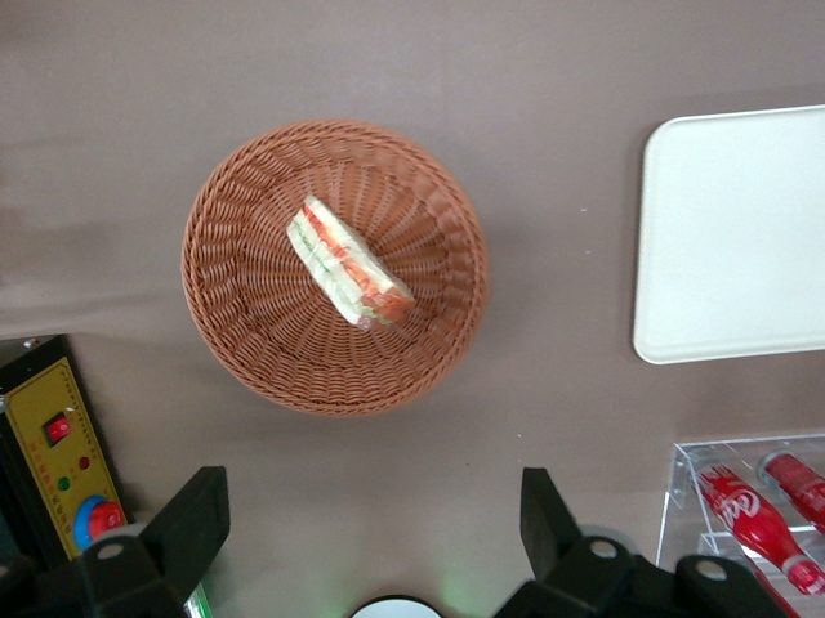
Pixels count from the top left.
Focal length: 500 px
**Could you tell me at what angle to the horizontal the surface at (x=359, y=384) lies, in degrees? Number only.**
60

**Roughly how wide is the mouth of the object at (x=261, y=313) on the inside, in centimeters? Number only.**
27.3

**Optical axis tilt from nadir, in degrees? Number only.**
18

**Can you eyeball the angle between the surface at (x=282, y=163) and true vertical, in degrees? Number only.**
32

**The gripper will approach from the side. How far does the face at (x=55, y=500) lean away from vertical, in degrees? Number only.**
2

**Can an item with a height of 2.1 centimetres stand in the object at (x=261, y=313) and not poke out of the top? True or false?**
True.

